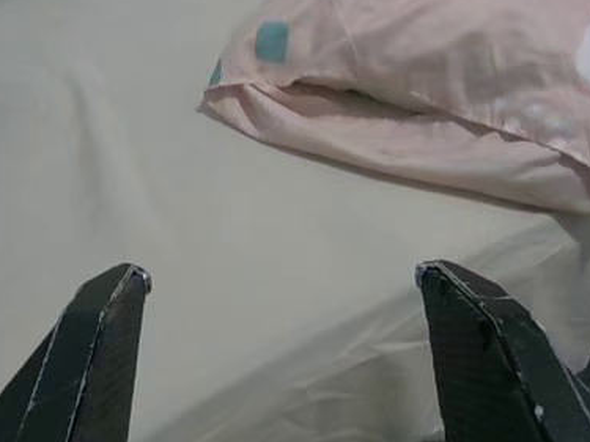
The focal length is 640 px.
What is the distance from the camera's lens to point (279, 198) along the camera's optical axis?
0.575m

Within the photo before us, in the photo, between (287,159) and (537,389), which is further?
(287,159)

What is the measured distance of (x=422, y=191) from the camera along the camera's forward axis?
0.583m

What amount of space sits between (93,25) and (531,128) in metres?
0.593

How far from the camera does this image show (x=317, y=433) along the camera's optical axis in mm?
524

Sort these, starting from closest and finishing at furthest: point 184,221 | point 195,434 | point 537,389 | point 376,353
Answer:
point 537,389, point 195,434, point 376,353, point 184,221

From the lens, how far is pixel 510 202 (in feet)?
1.904

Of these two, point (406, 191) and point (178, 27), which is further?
point (178, 27)

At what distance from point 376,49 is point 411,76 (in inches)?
1.64

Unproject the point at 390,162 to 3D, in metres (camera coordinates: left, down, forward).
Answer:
(-0.087, -0.054, 0.588)

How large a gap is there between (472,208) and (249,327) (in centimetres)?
23.1

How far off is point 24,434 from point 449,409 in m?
0.062

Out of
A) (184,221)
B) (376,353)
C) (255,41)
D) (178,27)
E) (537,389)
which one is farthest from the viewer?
(178,27)

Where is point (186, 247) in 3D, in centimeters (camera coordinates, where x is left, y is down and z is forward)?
(9.5, 2.3, 53.8)

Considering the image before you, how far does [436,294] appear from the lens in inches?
4.31

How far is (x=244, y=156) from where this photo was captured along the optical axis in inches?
24.23

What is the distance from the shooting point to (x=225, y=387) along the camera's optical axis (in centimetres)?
45.6

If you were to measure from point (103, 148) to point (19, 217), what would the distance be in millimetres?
114

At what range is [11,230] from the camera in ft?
1.843

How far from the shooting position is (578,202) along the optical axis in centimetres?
56.5

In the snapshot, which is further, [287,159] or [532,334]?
[287,159]

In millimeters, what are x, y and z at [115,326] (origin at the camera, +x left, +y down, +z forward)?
(27, 16, 90)

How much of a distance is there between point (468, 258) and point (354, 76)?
0.208 m
